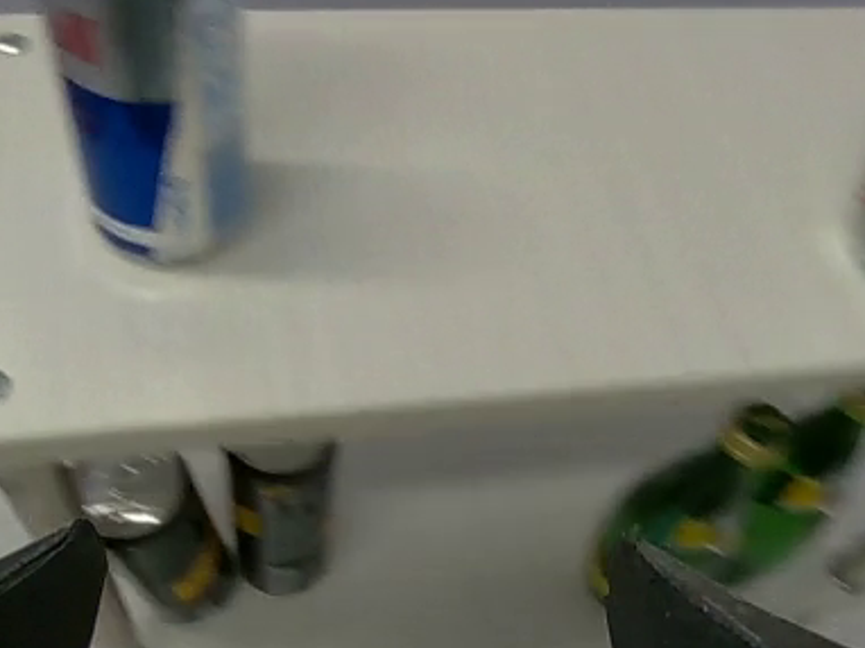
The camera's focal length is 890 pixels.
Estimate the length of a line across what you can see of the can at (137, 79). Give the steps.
Real size ≈ 4.7 cm
Edges: (63, 82), (240, 76)
Size in the image = √((240 - 63)² + (82 - 76)²) = 177 px
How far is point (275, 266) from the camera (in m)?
0.296
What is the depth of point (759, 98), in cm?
36.9
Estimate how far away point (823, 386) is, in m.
0.306
